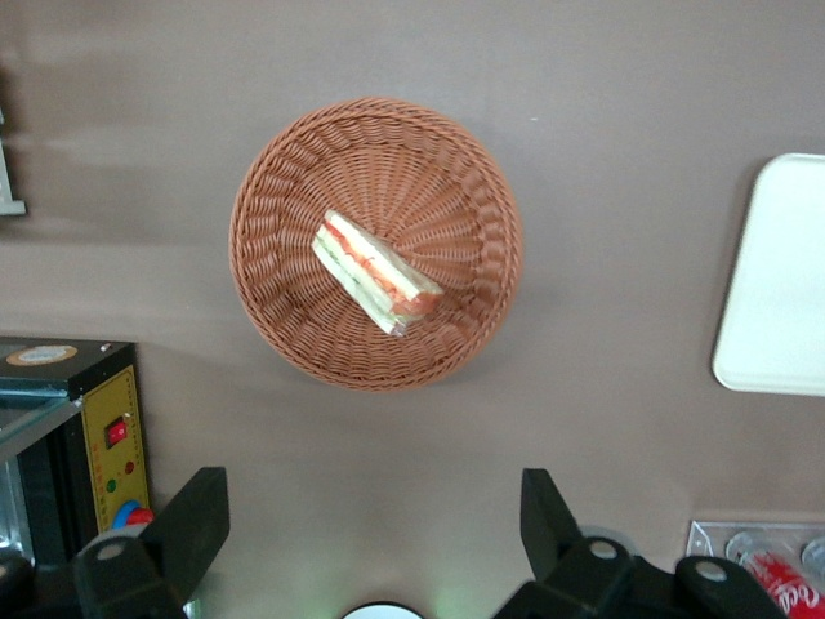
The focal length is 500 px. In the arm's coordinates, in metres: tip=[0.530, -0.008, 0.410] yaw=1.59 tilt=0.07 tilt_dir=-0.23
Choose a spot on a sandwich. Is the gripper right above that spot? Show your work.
Sandwich: pixel (378, 271)
Spot straight below the gripper: (405, 301)
Offset right in the image ≈ -0.026 m
Offset up in the image ≈ 0.023 m
Image right, in the arm's axes = (cos(yaw), sin(yaw)) = (cos(1.59), sin(1.59)) = (-0.019, 1.000)
Image up, in the arm's axes = (-sin(yaw), cos(yaw)) = (-1.000, -0.019)
Move = offset right * image right + offset up * image up = -0.026 * (-0.019, 1.000) + 0.023 * (-1.000, -0.019) = (-0.023, -0.026) m
New position = tip + move = (0.530, -0.008) + (-0.023, -0.026) = (0.507, -0.034) m
Length of the move = sqrt((-0.023)^2 + (-0.026)^2) = 0.035 m
Lined up (within 0.02 m)? 0.035 >= 0.02, so no
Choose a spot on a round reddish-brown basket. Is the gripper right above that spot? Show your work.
Round reddish-brown basket: pixel (450, 194)
Spot straight below the gripper: (405, 301)
Offset right in the image ≈ 0.045 m
Offset up in the image ≈ 0.092 m
Image right, in the arm's axes = (cos(yaw), sin(yaw)) = (cos(1.59), sin(1.59)) = (-0.019, 1.000)
Image up, in the arm's axes = (-sin(yaw), cos(yaw)) = (-1.000, -0.019)
Move = offset right * image right + offset up * image up = 0.045 * (-0.019, 1.000) + 0.092 * (-1.000, -0.019) = (-0.093, 0.043) m
New position = tip + move = (0.530, -0.008) + (-0.093, 0.043) = (0.437, 0.035) m
Length of the move = sqrt((-0.093)^2 + 0.043^2) = 0.102 m
Lined up (within 0.02 m)? 0.102 >= 0.02, so no
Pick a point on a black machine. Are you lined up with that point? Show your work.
Black machine: pixel (77, 413)
Spot straight below the gripper: (405, 301)
Offset right in the image ≈ -0.318 m
Offset up in the image ≈ -0.109 m
Image right, in the arm's axes = (cos(yaw), sin(yaw)) = (cos(1.59), sin(1.59)) = (-0.019, 1.000)
Image up, in the arm's axes = (-sin(yaw), cos(yaw)) = (-1.000, -0.019)
Move = offset right * image right + offset up * image up = -0.318 * (-0.019, 1.000) + (-0.109) * (-1.000, -0.019) = (0.115, -0.316) m
New position = tip + move = (0.530, -0.008) + (0.115, -0.316) = (0.645, -0.324) m
Length of the move = sqrt(0.115^2 + (-0.316)^2) = 0.336 m
Lined up (within 0.02 m)? 0.336 >= 0.02, so no
